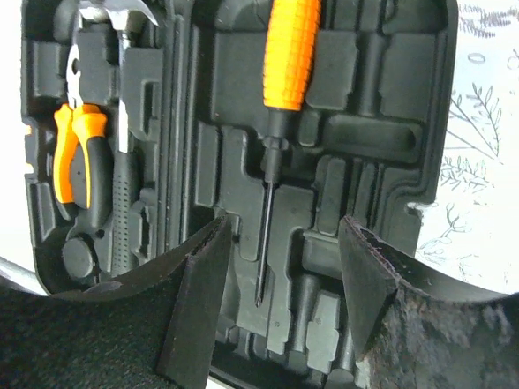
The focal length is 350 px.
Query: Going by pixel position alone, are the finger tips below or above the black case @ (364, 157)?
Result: Below.
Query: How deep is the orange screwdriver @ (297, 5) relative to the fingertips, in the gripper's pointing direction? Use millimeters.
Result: ~95 mm.
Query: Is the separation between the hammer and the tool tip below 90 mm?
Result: Nope.
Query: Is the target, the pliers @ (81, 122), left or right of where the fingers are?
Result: Left.
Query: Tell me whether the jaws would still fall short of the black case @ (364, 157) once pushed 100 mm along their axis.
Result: Nope.
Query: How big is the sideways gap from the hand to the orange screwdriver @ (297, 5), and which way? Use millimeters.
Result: Right: 6 mm.
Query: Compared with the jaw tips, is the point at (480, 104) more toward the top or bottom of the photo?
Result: Top.
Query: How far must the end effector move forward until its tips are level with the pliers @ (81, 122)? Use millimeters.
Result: ~110 mm.
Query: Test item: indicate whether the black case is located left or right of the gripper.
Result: Right.
